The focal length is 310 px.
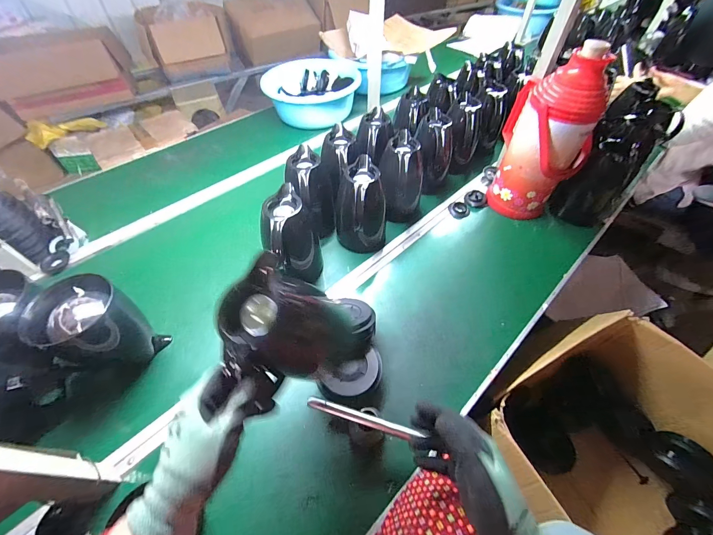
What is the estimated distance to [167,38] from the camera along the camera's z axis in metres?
1.86

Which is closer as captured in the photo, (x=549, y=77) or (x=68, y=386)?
(x=68, y=386)

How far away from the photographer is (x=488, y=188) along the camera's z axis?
905mm

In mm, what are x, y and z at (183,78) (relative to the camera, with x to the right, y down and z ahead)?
(-1091, -1189, 1927)

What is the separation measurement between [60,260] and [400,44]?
1442 millimetres

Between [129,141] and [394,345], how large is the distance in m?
1.34

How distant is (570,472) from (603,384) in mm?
267

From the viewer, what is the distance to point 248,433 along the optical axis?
50.8 centimetres

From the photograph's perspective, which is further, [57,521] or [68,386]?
[68,386]

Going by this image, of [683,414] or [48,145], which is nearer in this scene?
[683,414]

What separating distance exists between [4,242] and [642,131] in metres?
1.53

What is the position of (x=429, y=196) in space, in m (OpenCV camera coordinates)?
(0.207, -0.200, 0.868)

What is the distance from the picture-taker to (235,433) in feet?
0.94

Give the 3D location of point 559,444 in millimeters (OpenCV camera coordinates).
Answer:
(594, 519, 897)

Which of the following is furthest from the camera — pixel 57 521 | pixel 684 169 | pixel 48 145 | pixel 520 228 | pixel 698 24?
pixel 48 145

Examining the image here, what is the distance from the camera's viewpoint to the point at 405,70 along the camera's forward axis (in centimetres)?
124.1

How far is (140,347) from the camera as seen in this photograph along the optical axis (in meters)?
0.59

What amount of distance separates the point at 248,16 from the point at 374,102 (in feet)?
5.42

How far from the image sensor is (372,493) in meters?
0.48

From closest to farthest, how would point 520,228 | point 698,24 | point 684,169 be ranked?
point 520,228, point 684,169, point 698,24

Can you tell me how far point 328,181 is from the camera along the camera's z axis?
76.0 cm

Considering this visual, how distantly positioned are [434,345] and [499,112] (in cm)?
74.9

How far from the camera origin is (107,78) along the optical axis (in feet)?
5.79
